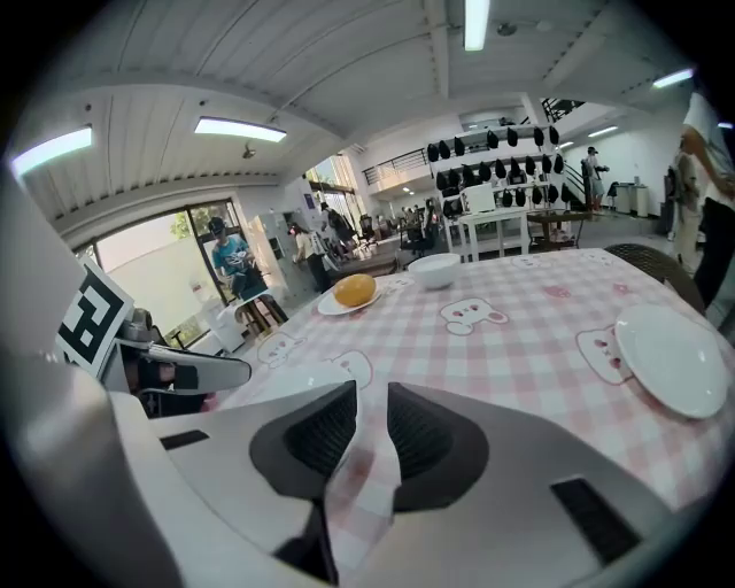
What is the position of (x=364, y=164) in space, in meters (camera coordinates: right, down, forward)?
(-0.254, -5.075, 5.653)

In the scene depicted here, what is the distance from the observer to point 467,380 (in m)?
0.136

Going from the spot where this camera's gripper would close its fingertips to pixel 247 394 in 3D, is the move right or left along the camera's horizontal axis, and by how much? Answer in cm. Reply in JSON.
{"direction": "left", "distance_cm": 16.8}

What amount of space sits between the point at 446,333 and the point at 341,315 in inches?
8.21

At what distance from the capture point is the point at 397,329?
24.6 centimetres

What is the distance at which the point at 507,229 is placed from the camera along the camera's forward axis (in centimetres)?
276.3

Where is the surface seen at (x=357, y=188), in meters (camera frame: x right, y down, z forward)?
(-0.480, -3.867, 5.545)

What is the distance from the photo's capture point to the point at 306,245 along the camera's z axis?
273.5cm

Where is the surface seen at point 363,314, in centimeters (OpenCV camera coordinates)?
(-1.4, 3.0, 31.9)

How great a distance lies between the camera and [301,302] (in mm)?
3375

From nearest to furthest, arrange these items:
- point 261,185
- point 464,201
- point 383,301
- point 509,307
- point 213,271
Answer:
point 509,307, point 383,301, point 464,201, point 213,271, point 261,185

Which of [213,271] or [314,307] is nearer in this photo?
[314,307]

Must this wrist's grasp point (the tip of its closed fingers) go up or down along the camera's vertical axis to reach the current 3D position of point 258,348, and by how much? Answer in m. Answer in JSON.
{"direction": "down", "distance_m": 0.038}

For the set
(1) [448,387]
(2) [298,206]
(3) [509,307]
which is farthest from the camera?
(2) [298,206]

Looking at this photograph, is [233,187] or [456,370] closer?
[456,370]

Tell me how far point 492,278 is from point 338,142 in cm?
388.0

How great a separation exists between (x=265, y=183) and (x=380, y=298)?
14.184ft

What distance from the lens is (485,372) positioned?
136 mm

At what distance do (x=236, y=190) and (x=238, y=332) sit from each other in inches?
106.69

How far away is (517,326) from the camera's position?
0.165m

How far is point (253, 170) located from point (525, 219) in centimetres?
441.9

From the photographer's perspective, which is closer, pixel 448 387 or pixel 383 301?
pixel 448 387

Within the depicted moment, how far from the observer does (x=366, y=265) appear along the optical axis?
11.760 ft

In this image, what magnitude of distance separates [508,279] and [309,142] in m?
3.832

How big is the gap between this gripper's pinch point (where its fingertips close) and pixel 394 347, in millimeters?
112

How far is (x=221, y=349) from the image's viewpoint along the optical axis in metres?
2.297

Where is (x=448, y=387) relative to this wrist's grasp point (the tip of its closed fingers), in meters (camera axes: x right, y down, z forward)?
(0.076, 0.027, 0.031)
